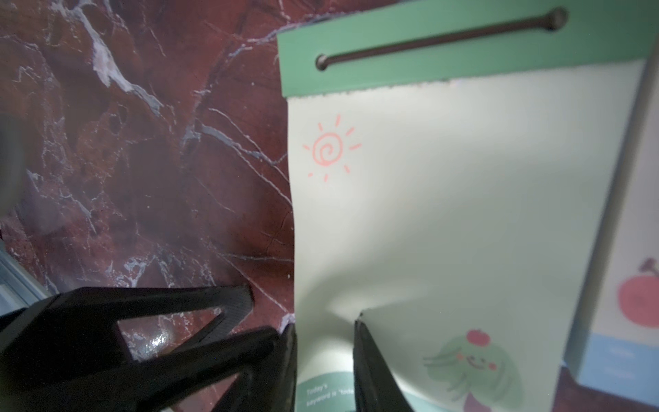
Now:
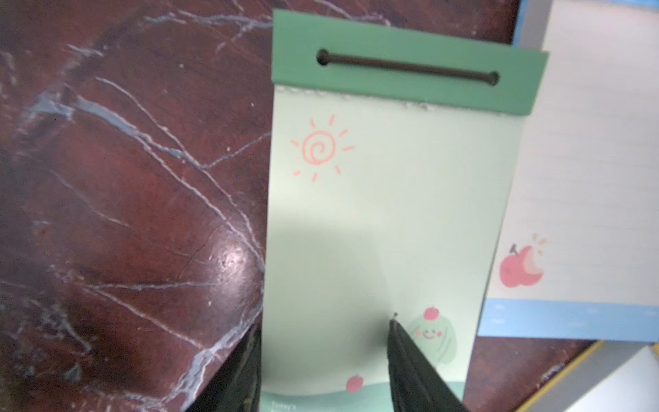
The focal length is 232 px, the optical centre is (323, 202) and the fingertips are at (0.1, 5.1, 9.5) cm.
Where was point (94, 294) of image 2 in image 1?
[222, 260]
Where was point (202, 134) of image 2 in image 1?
[271, 135]
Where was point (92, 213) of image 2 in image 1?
[216, 203]
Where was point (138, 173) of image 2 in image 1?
[236, 173]
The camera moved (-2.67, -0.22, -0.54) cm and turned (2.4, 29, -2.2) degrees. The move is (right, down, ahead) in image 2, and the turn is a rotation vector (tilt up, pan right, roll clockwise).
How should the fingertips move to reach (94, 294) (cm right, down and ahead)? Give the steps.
Same point in image 1: (222, 260)
Lens distortion: small
Corrected for the turn = (222, 260) rotated by (-2.4, -29, 2.2) degrees = (12, 295)
Parallax in x = 12 - 94 = -82 px
Pixels from centre = 12 - 323 = -311 px
Depth = (focal length * move right - pixels from centre * move ahead) / parallax = (232 * (-2.67) - (-311) * (-0.54)) / (-82) = (-619.44 - 167.94) / (-82) = -787.38 / (-82) = 9.6 cm
Right of the camera: about -9.5 cm
Down from the camera: about 3.6 cm
From the fingertips = (right, down, depth) - fingertips = (-9.5, 3.6, 9.6) - (0.1, 5.1, 9.5) = (-9.6, -1.5, 0.1) cm
Between the fingers? no
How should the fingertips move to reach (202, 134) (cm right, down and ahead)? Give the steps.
Same point in image 1: (271, 135)
Lens distortion: small
Corrected for the turn = (271, 135) rotated by (-2.4, -29, 2.2) degrees = (123, 122)
Parallax in x = 123 - 202 = -79 px
Pixels from centre = 123 - 323 = -200 px
Depth = (focal length * move right - pixels from centre * move ahead) / parallax = (232 * (-2.67) - (-200) * (-0.54)) / (-79) = (-619.44 - 108) / (-79) = -727.44 / (-79) = 9.2 cm
Right of the camera: about -4.8 cm
Down from the camera: about -2.5 cm
From the fingertips = (right, down, depth) - fingertips = (-4.8, -2.5, 9.2) - (0.1, 5.1, 9.5) = (-4.9, -7.6, -0.3) cm
Between the fingers? no
